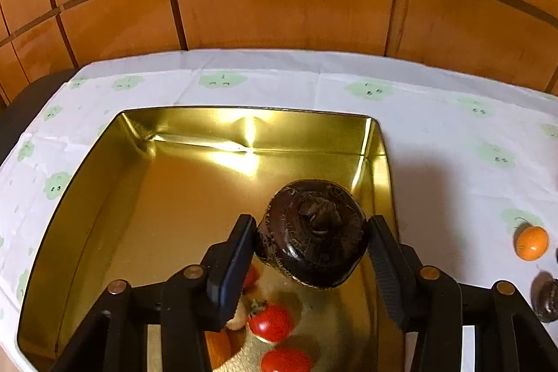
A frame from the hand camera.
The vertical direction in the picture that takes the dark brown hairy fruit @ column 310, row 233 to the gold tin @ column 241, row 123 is up.
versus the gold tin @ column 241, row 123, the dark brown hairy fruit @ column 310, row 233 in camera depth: closer
